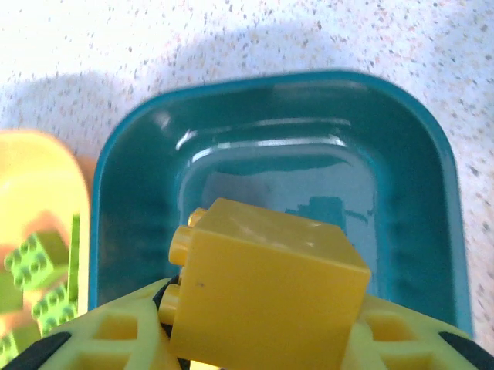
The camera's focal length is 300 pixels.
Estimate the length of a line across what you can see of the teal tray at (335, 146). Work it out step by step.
Real size ~ 16.2 cm
Opposite edges: (94, 182), (459, 205)
Size in pixels = sqrt((459 - 94)**2 + (205 - 182)**2) = 366 px
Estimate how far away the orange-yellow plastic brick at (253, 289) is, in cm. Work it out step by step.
Real size ~ 3.7 cm
Opposite edges: (182, 273), (356, 314)
Size in pixels = sqrt((356 - 182)**2 + (314 - 273)**2) = 179 px
Distance = focal length * real size / size in pixels = 300 * 3.7 / 179 = 6.2 cm
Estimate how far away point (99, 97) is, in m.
0.23
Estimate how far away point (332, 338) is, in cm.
6.2
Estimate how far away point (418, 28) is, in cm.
18.4
